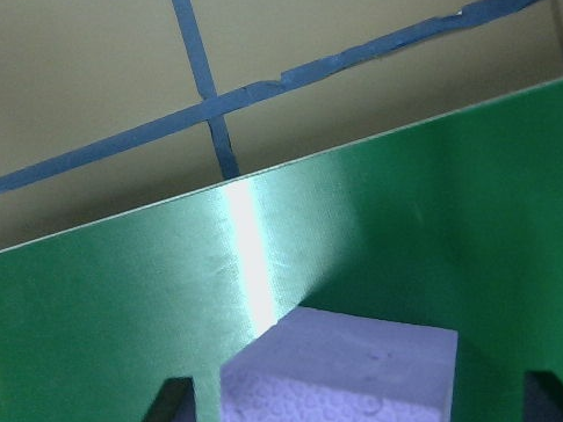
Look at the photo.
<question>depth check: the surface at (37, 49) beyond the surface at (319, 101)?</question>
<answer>yes</answer>
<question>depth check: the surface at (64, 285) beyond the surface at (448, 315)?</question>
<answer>yes</answer>
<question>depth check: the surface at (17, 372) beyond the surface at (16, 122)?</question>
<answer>no</answer>
